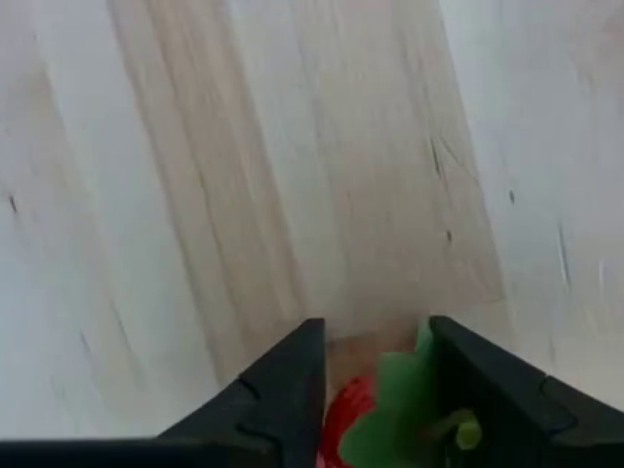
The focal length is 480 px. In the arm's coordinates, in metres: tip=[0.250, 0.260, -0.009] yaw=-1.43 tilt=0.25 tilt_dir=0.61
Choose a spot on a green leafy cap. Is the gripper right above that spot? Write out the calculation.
Green leafy cap: at (387, 432)
Going straight down, the gripper lands at: (386, 342)
Offset right in the picture ≈ 0.002 m
Offset up in the picture ≈ -0.010 m
Picture right, in the arm's axes = (cos(yaw), sin(yaw)) = (cos(-1.43), sin(-1.43)) = (0.140, -0.990)
Picture up, in the arm's axes = (-sin(yaw), cos(yaw)) = (0.990, 0.140)
Move = offset right × picture right + offset up × picture up = 0.002 × (0.140, -0.990) + (-0.010) × (0.990, 0.140) = (-0.010, -0.003) m
New position = tip + move = (0.250, 0.260) + (-0.010, -0.003) = (0.240, 0.257) m
Length of the move = √((-0.010)² + (-0.003)²) = 0.010 m
Lined up (within 0.02 m)? 0.010 < 0.02, so yes
